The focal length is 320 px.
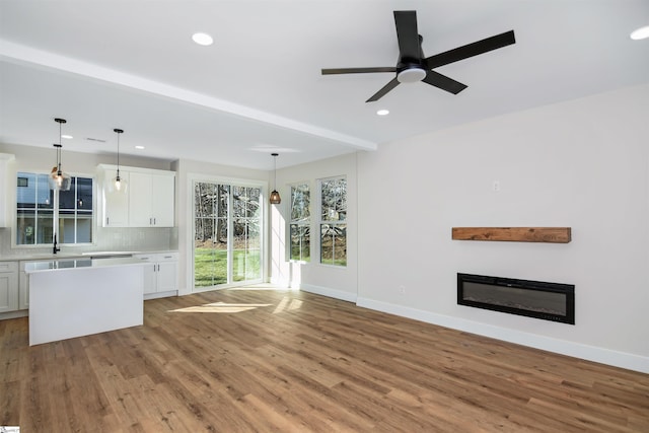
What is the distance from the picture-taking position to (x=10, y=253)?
5.15 meters

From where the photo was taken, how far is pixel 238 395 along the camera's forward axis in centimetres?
263

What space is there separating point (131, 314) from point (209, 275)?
2306mm

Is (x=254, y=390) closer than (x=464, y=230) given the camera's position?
Yes

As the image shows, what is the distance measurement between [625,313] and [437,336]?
183cm

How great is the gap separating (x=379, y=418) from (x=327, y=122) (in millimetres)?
3249

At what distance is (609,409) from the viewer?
244cm

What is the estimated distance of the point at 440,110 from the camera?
3703 millimetres

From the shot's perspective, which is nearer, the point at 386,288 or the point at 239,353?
the point at 239,353

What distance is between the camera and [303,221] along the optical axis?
684cm

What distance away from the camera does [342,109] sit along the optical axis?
365 centimetres

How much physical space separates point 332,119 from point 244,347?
289 centimetres

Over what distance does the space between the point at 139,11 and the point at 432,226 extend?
3.97 metres

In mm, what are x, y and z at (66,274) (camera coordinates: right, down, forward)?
(-3168, 710, 3965)

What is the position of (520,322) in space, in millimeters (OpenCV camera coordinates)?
(2271, 1232, 3738)

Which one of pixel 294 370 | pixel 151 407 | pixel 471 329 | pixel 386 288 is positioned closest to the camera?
pixel 151 407

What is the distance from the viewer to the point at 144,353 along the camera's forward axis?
3.50 meters

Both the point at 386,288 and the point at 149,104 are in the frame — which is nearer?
the point at 149,104

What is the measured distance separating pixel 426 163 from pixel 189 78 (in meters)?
3.24

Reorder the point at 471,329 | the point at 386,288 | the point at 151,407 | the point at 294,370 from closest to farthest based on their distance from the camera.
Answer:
the point at 151,407 < the point at 294,370 < the point at 471,329 < the point at 386,288

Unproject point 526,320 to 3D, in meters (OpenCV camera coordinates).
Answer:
(2.31, 1.20, 3.70)

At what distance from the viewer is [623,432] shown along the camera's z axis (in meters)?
2.17

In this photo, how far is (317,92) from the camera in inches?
126
